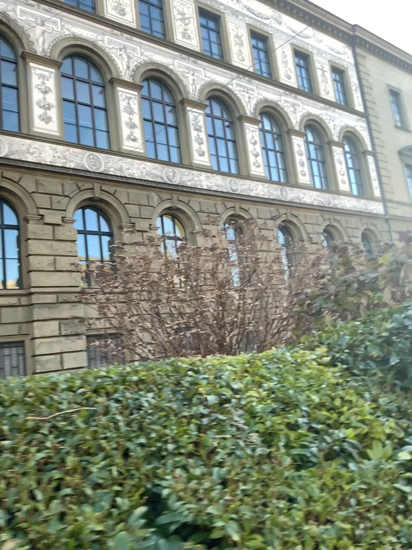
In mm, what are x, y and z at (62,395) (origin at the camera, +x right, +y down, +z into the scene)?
(-510, 450, 1623)

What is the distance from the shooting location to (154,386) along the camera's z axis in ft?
5.99

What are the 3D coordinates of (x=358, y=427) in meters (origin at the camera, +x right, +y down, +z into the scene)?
(0.60, 0.62, 1.77)

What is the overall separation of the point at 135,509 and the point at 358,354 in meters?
1.65

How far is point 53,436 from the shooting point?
4.49ft

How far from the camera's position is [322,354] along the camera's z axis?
2490mm

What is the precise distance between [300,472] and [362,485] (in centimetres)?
21

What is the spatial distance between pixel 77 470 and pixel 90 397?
43 cm

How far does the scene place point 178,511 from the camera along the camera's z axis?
1.16 metres

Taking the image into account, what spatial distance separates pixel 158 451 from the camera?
139 centimetres

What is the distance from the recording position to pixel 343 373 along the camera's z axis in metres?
2.28

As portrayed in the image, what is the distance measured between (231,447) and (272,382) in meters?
0.58

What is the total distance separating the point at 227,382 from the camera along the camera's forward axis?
1947 mm

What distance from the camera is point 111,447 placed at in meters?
1.37

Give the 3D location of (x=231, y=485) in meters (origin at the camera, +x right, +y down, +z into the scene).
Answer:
(0.08, 0.61, 1.28)

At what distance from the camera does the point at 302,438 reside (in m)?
1.62
